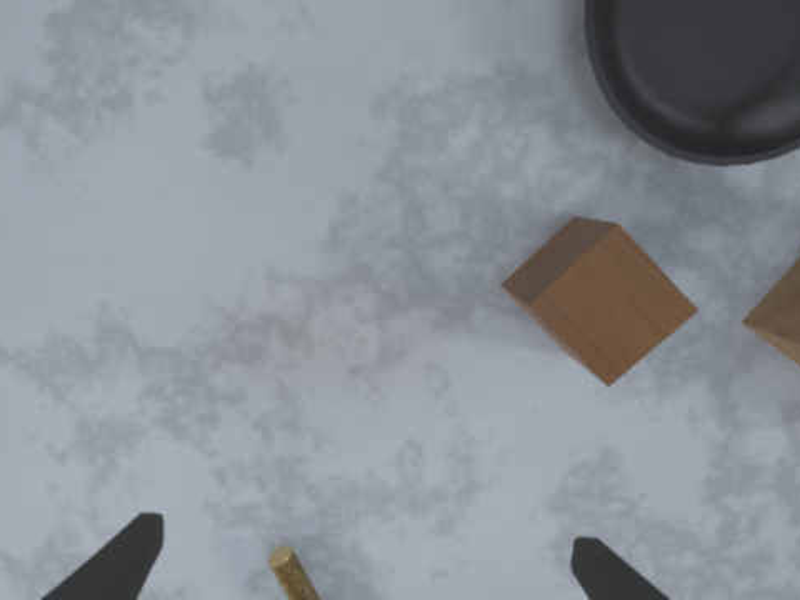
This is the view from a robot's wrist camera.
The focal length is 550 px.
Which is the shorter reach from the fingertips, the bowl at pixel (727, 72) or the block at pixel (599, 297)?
The block is nearer.
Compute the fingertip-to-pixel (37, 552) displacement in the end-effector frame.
Shift 5.6 in left, 3.5 in down and 4.6 in forward.
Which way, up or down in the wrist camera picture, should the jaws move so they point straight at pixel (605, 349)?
It's up.
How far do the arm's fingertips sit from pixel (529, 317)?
About 5.2 in.
